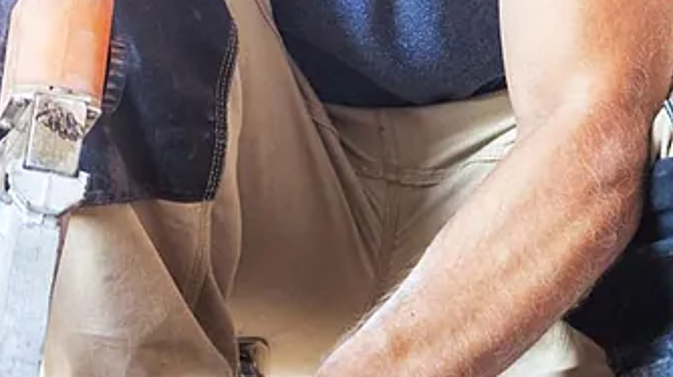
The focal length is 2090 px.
Quick check: how far is the orange socket fusion tool seen at (x=45, y=128) from the khaki work trousers seen at (x=299, y=273) in m?
roughly 0.511 meters

Give me the range from the camera to the khaki work trousers seen at (x=299, y=273). (Unit: m)
roughly 1.427 meters

What distance separates the orange socket fusion tool seen at (x=45, y=128) from the camera in m?
roughly 0.948 meters

